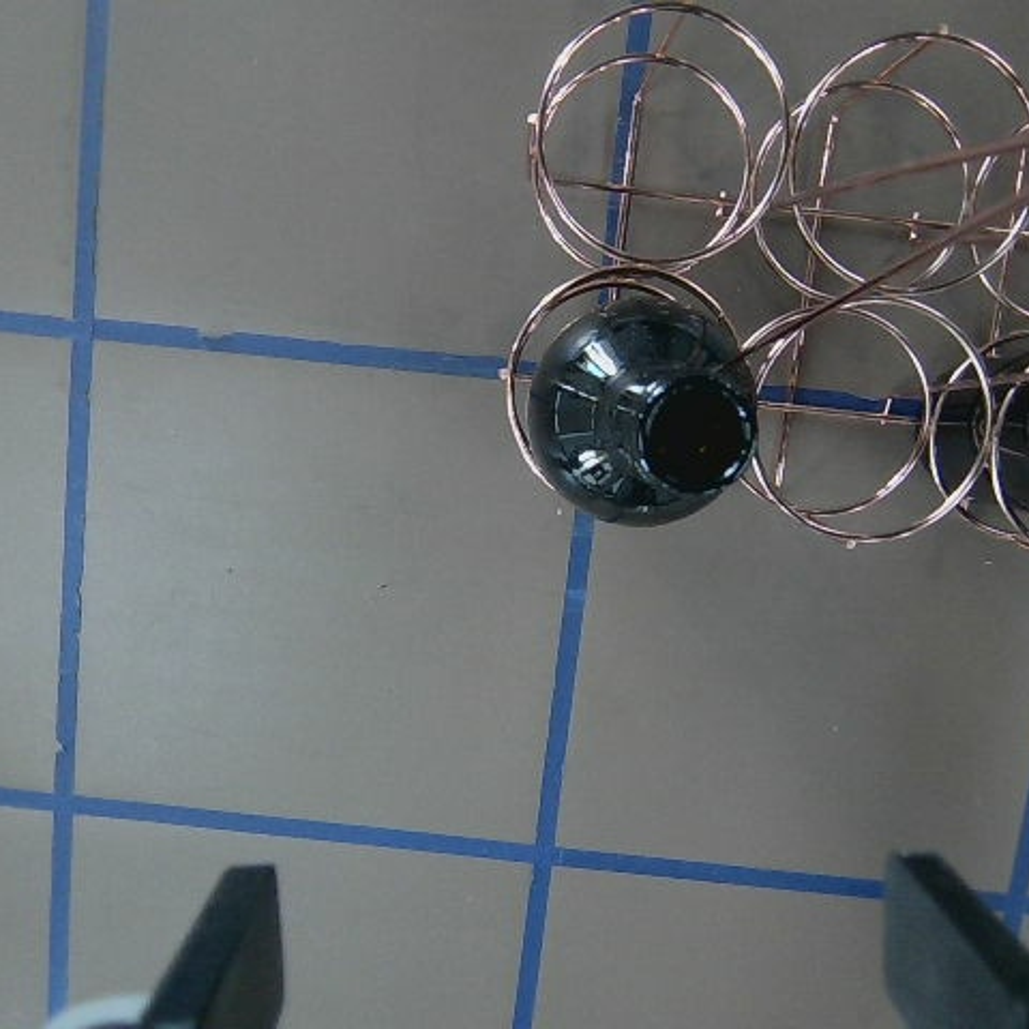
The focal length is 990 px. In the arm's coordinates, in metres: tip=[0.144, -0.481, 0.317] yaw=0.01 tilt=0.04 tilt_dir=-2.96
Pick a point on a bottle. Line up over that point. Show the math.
Bottle: at (642, 395)
Where the gripper would land: (553, 569)
Error right in the picture ≈ 0.018 m
Error up in the picture ≈ 0.079 m
Picture right, in the arm's axes = (cos(yaw), sin(yaw)) = (cos(0.01), sin(0.01)) = (1.000, 0.010)
Picture up, in the arm's axes = (-sin(yaw), cos(yaw)) = (-0.010, 1.000)
Move = error right × picture right + error up × picture up = 0.018 × (1.000, 0.010) + 0.079 × (-0.010, 1.000) = (0.017, 0.079) m
Target = tip + move = (0.144, -0.481) + (0.017, 0.079) = (0.161, -0.402) m
Distance to move = √(0.017² + 0.079²) = 0.081 m
Lined up to begin with (within 0.02 m)? 0.081 ≥ 0.02, so no
